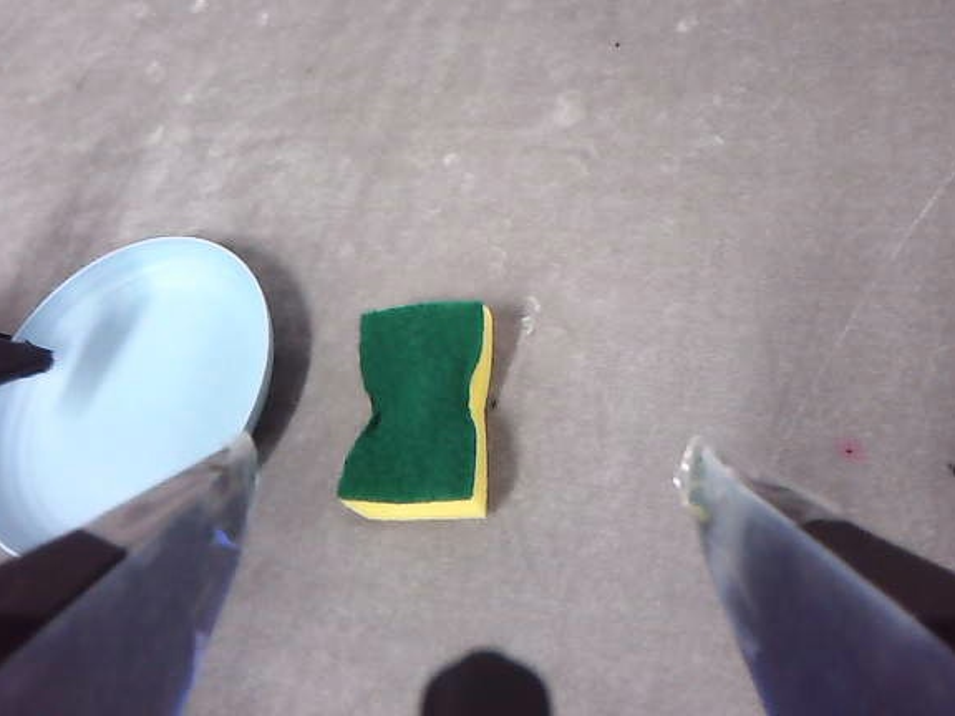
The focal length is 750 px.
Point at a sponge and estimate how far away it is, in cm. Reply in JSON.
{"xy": [415, 466], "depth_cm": 33.7}
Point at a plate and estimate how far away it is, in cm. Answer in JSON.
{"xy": [156, 333], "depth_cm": 46.7}
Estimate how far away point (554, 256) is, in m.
0.406
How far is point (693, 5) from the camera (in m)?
0.455
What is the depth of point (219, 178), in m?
0.525
